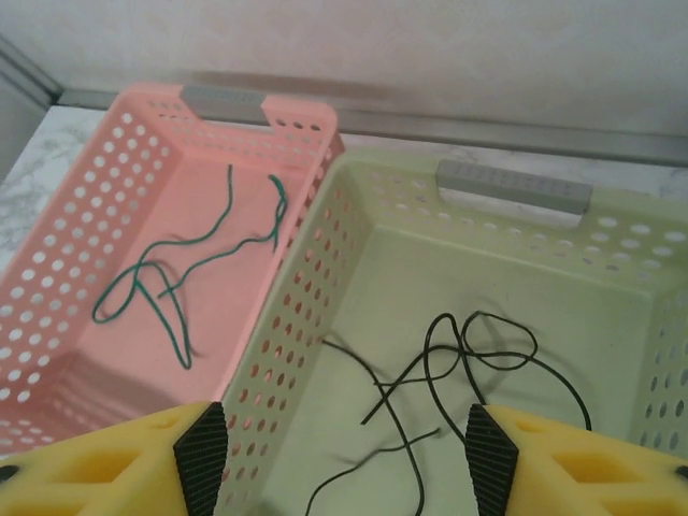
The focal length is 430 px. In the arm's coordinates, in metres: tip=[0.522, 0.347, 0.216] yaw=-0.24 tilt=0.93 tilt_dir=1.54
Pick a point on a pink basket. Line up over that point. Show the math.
Pink basket: at (146, 182)
Spot straight below the gripper: (431, 447)
Offset right in the picture ≈ -0.237 m
Offset up in the picture ≈ 0.224 m
Picture right, in the arm's axes = (cos(yaw), sin(yaw)) = (cos(-0.24), sin(-0.24)) = (0.971, -0.238)
Picture up, in the arm's axes = (-sin(yaw), cos(yaw)) = (0.238, 0.971)
Move = offset right × picture right + offset up × picture up = -0.237 × (0.971, -0.238) + 0.224 × (0.238, 0.971) = (-0.177, 0.274) m
Goal = tip + move = (0.522, 0.347) + (-0.177, 0.274) = (0.345, 0.621) m
Distance to move = √((-0.177)² + 0.274²) = 0.326 m
Lined up already (within 0.02 m)? 0.326 ≥ 0.02, so no
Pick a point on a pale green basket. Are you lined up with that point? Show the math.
Pale green basket: at (385, 257)
Spot straight below the gripper: (431, 447)
Offset right in the picture ≈ -0.022 m
Offset up in the picture ≈ 0.129 m
Picture right, in the arm's axes = (cos(yaw), sin(yaw)) = (cos(-0.24), sin(-0.24)) = (0.971, -0.238)
Picture up, in the arm's axes = (-sin(yaw), cos(yaw)) = (0.238, 0.971)
Move = offset right × picture right + offset up × picture up = -0.022 × (0.971, -0.238) + 0.129 × (0.238, 0.971) = (0.009, 0.130) m
Goal = tip + move = (0.522, 0.347) + (0.009, 0.130) = (0.531, 0.477) m
Distance to move = √(0.009² + 0.130²) = 0.130 m
Lined up (within 0.02 m)? 0.130 ≥ 0.02, so no
